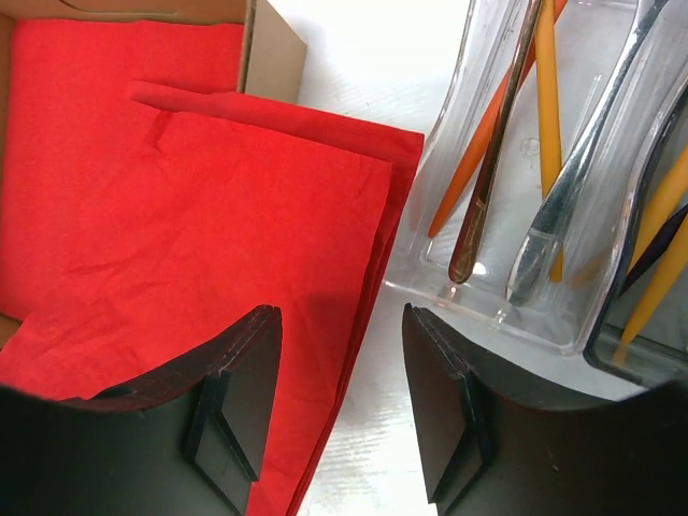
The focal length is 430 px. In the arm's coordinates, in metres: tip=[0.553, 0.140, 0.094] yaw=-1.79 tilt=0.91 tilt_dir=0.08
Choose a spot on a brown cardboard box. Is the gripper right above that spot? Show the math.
Brown cardboard box: pixel (273, 53)
Going straight down, the gripper lands at: (339, 307)
Error right in the picture ≈ -0.053 m
Error up in the picture ≈ 0.119 m
Picture right, in the arm's axes = (cos(yaw), sin(yaw)) = (cos(-1.79), sin(-1.79)) = (-0.217, -0.976)
Picture up, in the arm's axes = (-sin(yaw), cos(yaw)) = (0.976, -0.217)
Move = error right · picture right + error up · picture up = -0.053 · (-0.217, -0.976) + 0.119 · (0.976, -0.217) = (0.128, 0.026) m
New position = tip + move = (0.553, 0.140) + (0.128, 0.026) = (0.681, 0.166) m
Distance to move = √(0.128² + 0.026²) = 0.131 m
Lined up (within 0.02 m)? 0.131 ≥ 0.02, so no
